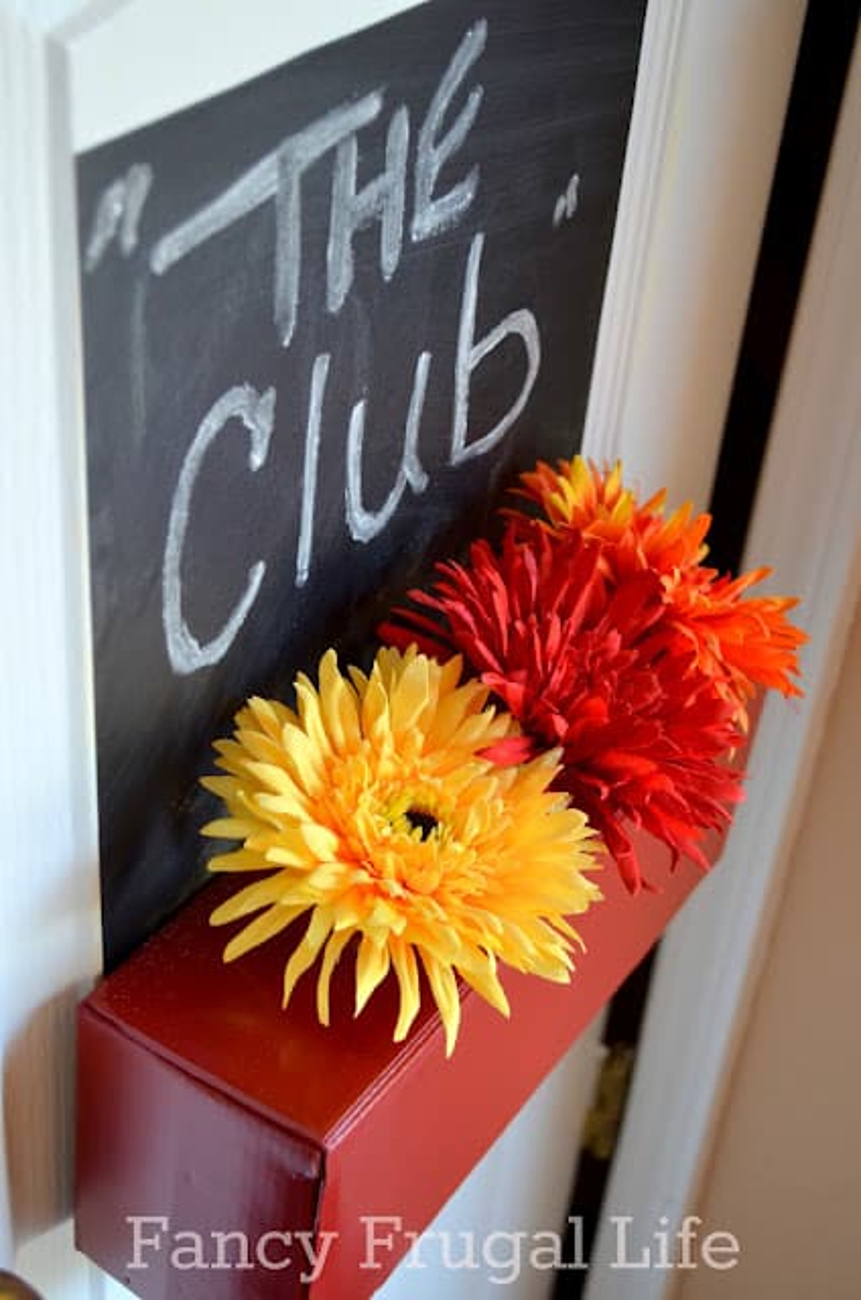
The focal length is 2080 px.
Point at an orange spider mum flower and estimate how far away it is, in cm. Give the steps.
Pixel: (399, 837)
Endpoints: (236, 720), (569, 951)
Span in the image = √((569 − 236)² + (951 − 720)²) = 405 px
True span ≈ 12.8 cm
Depth = focal length × true span ÷ span in the image = 2080 × 12.8 ÷ 405 = 65.7 cm
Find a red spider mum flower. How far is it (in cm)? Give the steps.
Pixel: (587, 687)
Endpoints: (470, 553), (721, 825)
Span in the image = √((721 − 470)² + (825 − 553)²) = 370 px
True span ≈ 12.7 cm
Depth = focal length × true span ÷ span in the image = 2080 × 12.7 ÷ 370 = 71.4 cm
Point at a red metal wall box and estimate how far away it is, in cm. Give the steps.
Pixel: (307, 1103)
Endpoints: (76, 1195), (697, 878)
Span in the image = √((697 − 76)² + (1195 − 878)²) = 697 px
True span ≈ 22.6 cm
Depth = focal length × true span ÷ span in the image = 2080 × 22.6 ÷ 697 = 67.4 cm
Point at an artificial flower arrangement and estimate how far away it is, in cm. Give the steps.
Pixel: (500, 750)
Endpoints: (228, 957), (768, 571)
Span in the image = √((768 − 228)² + (957 − 571)²) = 664 px
True span ≈ 22.3 cm
Depth = focal length × true span ÷ span in the image = 2080 × 22.3 ÷ 664 = 69.9 cm
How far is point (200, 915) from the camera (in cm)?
70.3
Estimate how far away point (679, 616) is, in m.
0.746
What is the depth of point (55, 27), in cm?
53.1
